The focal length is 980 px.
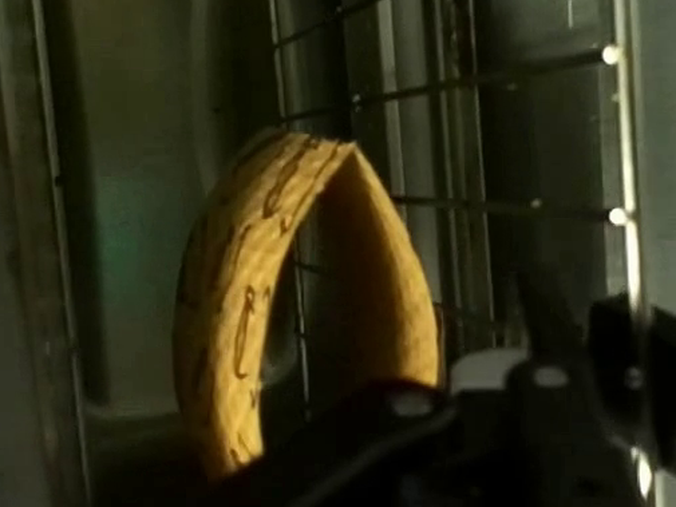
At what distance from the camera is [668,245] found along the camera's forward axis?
242mm

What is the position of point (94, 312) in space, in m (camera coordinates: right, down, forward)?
(-0.100, 0.024, 0.415)

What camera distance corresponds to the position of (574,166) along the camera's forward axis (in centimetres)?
28.6

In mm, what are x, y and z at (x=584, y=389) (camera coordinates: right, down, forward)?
(31, 17, 122)

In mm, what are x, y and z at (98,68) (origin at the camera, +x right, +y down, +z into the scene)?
(-98, -76, 409)

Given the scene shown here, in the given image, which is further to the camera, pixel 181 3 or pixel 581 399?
pixel 181 3

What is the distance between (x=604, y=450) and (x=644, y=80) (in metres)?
0.157

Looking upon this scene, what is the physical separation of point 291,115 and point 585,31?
17.2 cm

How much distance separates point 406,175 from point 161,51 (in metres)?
0.137

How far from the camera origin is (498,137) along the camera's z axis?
31.7cm

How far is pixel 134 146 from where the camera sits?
1.382ft

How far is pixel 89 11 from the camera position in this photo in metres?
0.402

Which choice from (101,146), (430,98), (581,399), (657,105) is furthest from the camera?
(101,146)

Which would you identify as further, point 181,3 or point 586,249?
point 181,3

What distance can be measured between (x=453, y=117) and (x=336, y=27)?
0.279ft

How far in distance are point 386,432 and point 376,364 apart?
13.3 centimetres

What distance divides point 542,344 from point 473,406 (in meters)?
0.017

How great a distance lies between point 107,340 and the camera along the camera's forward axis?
0.418 m

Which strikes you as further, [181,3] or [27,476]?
[181,3]

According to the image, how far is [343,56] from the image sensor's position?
384mm

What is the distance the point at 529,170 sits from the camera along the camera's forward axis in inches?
12.03

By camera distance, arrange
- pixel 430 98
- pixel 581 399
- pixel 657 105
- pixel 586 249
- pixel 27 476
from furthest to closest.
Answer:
pixel 430 98 → pixel 586 249 → pixel 657 105 → pixel 27 476 → pixel 581 399

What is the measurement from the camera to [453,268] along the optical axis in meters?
0.334
